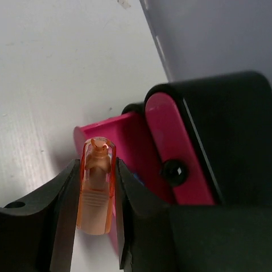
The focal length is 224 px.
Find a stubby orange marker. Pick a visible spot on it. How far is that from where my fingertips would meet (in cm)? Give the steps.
Where the fingertips would meet: pixel (97, 164), depth ~ 14.9 cm
Stubby orange marker: pixel (94, 196), depth ~ 13.5 cm
Ahead = object depth - fingertip depth = 13.5 - 14.9 = -1.4 cm
Right of the fingertips ~ -0.1 cm
Down from the fingertips ~ 1.8 cm
Distance = sqrt(ahead**2 + right**2 + down**2) = sqrt((-1.4)**2 + (-0.1)**2 + 1.8**2) = 2.3 cm
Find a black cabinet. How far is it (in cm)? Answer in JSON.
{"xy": [235, 131], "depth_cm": 25.3}
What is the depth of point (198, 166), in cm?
22.3
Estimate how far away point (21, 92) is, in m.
0.341
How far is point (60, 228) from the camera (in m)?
0.082
